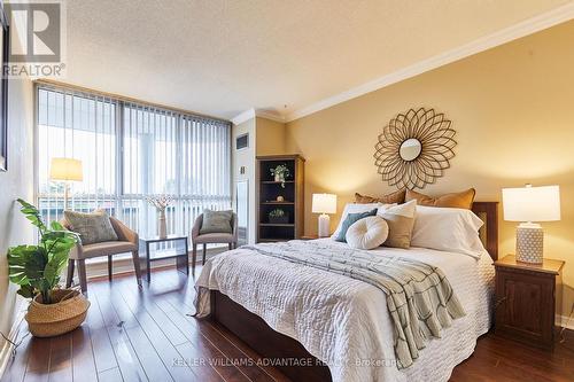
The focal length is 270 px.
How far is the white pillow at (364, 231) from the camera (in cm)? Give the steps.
Opposite edges: (346, 233), (388, 233)
True size ≈ 36.7 cm
Size in pixels = 388 − 346 = 42 px
Distance = focal length × true size / size in pixels = 270 × 36.7 / 42 = 235.9 cm
